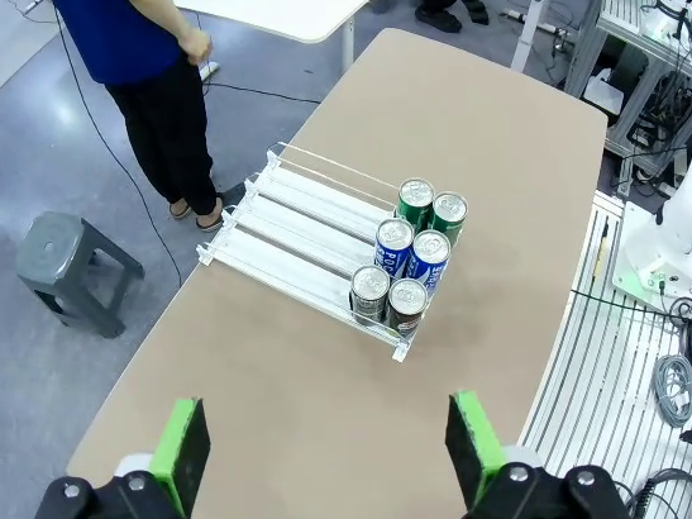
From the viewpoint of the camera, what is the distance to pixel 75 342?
1.572 metres

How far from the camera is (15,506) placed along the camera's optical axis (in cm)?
124.0

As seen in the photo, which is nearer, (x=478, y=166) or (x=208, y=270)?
(x=208, y=270)

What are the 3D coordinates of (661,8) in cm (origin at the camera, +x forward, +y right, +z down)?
(122.7, 119.4, -93.8)

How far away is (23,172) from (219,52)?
1280 millimetres

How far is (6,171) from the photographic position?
6.489 ft

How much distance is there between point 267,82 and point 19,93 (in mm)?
1721

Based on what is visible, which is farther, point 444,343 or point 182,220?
point 182,220

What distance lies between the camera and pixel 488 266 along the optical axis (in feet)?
2.474

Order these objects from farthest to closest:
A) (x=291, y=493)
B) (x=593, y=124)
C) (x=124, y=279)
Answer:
(x=124, y=279) > (x=593, y=124) > (x=291, y=493)

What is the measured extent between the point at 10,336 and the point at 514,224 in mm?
1948

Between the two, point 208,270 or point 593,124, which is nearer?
point 208,270

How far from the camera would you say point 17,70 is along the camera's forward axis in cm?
239.8

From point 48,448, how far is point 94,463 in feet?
3.720

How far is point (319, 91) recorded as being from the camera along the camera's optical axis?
7.158 feet

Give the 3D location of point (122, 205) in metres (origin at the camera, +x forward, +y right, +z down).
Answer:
(1.874, -1.006, -0.244)

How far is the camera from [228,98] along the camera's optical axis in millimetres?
2184

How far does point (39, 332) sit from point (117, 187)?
29.62 inches

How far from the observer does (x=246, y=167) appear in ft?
6.508

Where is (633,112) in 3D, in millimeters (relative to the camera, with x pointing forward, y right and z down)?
(1635, 1252, -636)

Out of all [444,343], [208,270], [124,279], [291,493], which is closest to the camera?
[291,493]

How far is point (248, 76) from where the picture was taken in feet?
7.325

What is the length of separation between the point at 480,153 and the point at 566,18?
2513 mm
